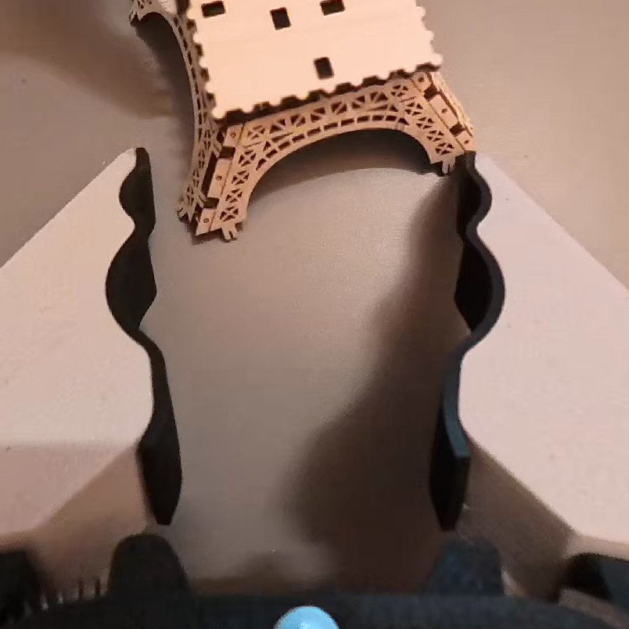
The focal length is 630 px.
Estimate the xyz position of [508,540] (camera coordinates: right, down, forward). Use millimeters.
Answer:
(21, 23, 74)

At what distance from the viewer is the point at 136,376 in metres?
0.080

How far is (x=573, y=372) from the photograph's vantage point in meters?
0.081

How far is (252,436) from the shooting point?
0.144m

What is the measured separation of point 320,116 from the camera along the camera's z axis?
124 millimetres

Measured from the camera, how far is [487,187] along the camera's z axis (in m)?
0.114

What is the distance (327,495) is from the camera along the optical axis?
144 mm

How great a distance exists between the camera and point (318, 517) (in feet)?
0.470

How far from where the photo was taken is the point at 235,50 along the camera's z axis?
117mm

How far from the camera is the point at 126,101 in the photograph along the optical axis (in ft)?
0.492
